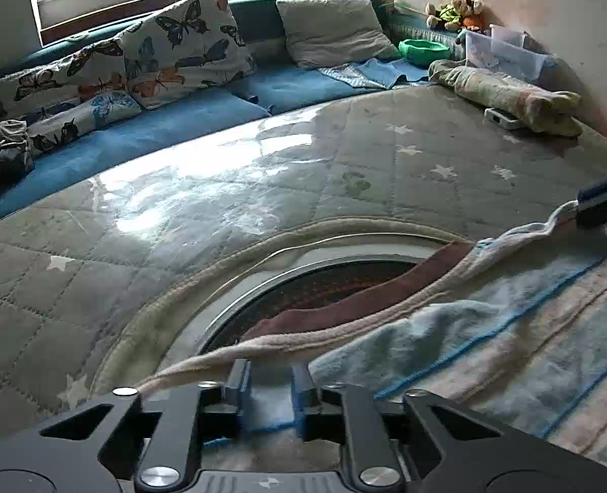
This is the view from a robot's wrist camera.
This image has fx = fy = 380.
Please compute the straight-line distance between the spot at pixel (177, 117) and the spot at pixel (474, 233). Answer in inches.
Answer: 49.3 inches.
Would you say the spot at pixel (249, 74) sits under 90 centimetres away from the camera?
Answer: No.
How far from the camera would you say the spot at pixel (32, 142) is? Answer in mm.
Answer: 1126 millimetres.
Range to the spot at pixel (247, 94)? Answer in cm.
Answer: 143.8 centimetres.
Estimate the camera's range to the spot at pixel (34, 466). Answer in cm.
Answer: 4.8 centimetres.
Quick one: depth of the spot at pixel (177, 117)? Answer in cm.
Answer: 127.4 centimetres.
